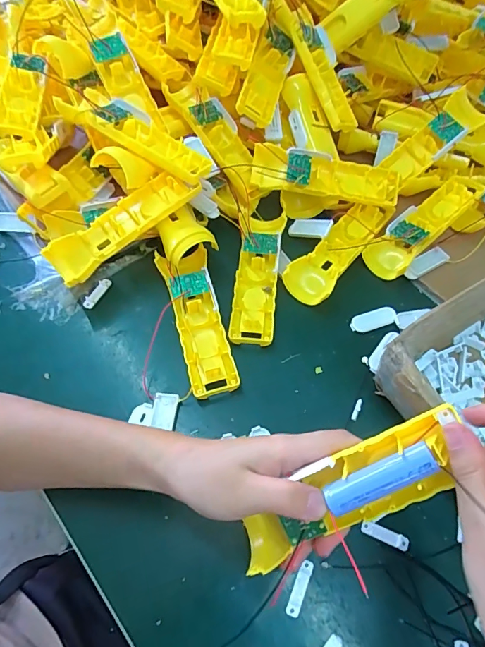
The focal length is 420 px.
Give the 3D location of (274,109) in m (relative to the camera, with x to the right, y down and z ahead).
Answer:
(0.038, -0.245, 0.481)

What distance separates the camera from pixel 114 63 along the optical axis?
0.466 meters

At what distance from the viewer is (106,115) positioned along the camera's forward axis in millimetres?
431

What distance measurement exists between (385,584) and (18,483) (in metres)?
0.284

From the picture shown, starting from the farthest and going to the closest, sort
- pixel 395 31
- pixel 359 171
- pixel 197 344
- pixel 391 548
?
pixel 395 31 > pixel 359 171 > pixel 197 344 > pixel 391 548

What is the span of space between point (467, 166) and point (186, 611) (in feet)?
1.782

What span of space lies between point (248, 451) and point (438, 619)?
0.632 feet

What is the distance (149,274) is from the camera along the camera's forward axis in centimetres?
45.8

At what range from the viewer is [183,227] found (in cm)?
42.8

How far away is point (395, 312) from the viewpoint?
0.419 m

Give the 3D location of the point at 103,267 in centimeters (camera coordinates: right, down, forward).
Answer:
(-14.5, -5.8, 45.7)

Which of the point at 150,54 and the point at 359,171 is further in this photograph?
the point at 150,54

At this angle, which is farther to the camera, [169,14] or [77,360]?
[169,14]

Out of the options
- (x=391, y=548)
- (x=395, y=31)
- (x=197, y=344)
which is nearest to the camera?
(x=391, y=548)

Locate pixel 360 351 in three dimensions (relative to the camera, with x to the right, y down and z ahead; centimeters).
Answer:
(11.6, 2.8, 40.4)

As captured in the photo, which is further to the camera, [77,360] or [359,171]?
[359,171]

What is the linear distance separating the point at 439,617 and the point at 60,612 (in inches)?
12.68

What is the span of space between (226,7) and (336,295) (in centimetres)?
31.3

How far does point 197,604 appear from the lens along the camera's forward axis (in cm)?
30.6

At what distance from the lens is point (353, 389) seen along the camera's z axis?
38.4 cm

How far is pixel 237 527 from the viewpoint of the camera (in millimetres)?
329

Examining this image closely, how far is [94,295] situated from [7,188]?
0.193m

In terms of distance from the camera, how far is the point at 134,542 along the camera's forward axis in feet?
1.075
